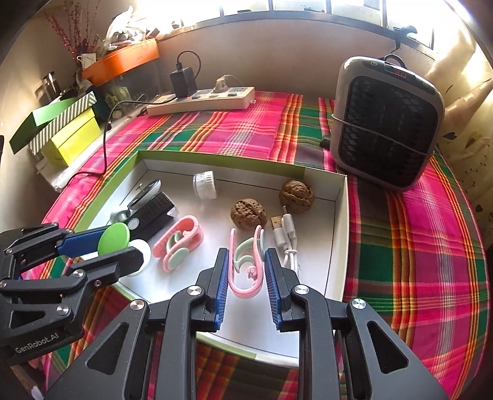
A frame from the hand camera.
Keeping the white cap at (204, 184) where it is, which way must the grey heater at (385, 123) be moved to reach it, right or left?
left
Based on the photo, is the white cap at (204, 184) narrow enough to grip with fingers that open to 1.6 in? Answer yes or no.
Yes.
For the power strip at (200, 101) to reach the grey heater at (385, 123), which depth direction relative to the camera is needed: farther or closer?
closer
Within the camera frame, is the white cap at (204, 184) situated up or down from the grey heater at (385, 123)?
down
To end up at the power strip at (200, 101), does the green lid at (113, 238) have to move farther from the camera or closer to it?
farther
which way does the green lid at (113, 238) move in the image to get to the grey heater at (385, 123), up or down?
up
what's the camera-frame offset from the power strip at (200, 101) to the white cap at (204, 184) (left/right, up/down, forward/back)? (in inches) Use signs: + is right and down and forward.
2, 7, -6
